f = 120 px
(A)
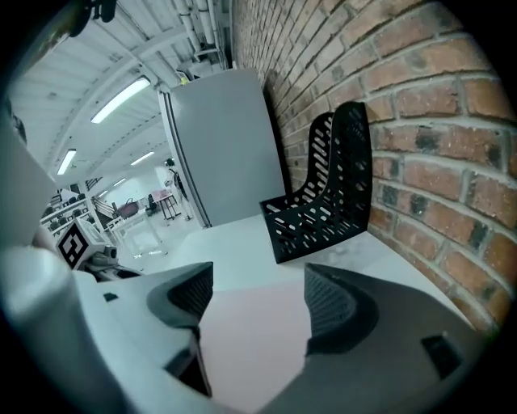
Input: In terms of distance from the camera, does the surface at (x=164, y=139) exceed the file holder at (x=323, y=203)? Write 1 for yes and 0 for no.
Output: 1
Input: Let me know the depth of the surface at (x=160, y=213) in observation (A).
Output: 4049 mm
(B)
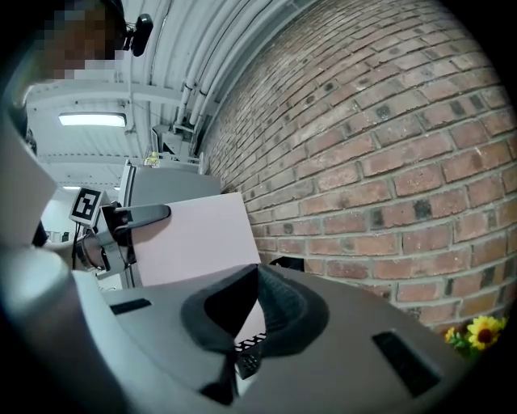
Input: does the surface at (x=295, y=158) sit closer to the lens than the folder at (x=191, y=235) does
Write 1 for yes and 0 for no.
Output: 0
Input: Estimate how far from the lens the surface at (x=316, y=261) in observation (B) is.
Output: 316 mm
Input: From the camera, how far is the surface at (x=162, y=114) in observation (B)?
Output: 1302 mm
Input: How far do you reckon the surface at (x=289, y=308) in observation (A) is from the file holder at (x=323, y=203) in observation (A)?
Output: 200 mm
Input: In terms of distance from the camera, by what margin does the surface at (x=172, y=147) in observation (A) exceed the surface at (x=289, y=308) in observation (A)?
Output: 359 mm
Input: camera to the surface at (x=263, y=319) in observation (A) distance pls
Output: 160 mm
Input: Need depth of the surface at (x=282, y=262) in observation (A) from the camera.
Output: 261 mm
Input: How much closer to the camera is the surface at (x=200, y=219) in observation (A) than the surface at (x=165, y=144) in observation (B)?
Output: 834 mm
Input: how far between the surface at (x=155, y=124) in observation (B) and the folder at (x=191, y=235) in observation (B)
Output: 2422 mm
